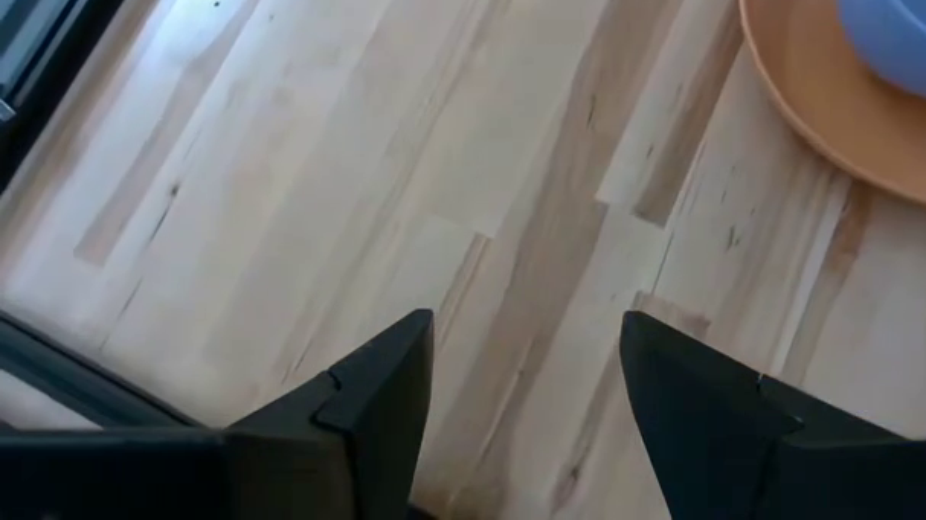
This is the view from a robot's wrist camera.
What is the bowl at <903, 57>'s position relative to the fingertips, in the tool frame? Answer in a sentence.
The fingertips need to go 19.4 cm to the right, 6.3 cm up and 16.6 cm forward.
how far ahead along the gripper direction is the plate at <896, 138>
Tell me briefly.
That'd be 20.2 cm.
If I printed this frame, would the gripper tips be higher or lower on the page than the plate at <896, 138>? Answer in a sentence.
The gripper tips are lower in the frame.
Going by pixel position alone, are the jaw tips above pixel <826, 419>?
Yep.
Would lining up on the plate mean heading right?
yep
